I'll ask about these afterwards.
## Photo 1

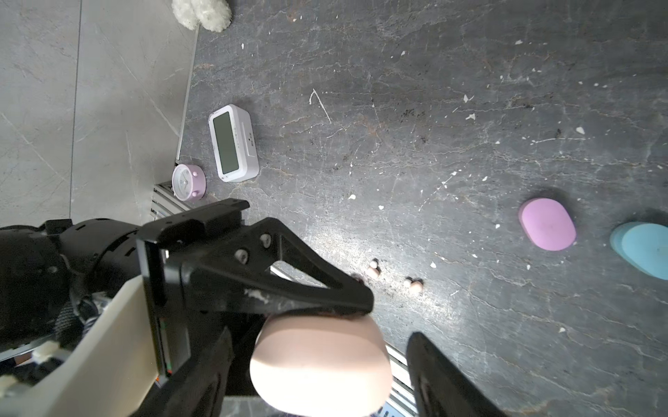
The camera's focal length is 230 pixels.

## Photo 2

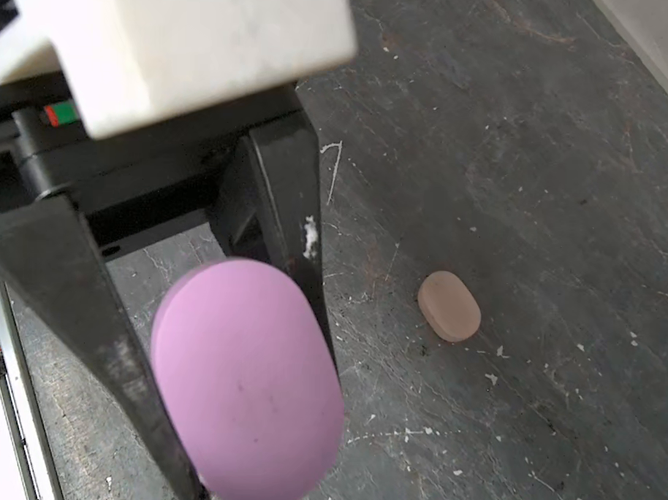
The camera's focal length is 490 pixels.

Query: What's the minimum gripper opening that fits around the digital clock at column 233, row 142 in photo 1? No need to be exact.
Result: About 9 centimeters.
